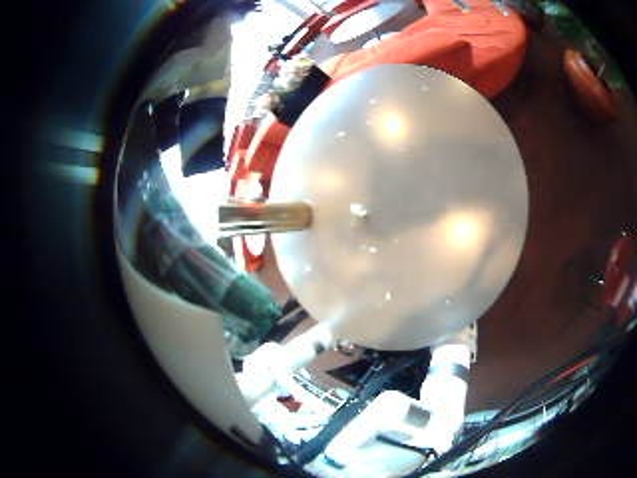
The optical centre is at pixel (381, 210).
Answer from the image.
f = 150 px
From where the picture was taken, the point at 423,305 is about 0.293 metres away.
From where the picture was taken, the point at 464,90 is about 0.250 metres away.
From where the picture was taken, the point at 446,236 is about 0.278 metres away.
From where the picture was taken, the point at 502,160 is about 0.227 metres away.
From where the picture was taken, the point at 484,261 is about 0.242 metres away.
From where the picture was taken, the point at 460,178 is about 0.266 metres away.
